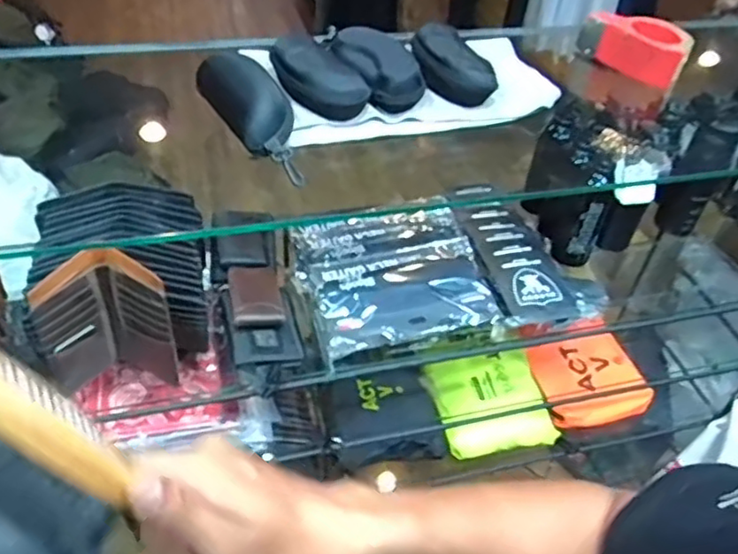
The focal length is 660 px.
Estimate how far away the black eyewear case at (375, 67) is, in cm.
78.0
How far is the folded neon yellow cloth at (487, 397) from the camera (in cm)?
120.5
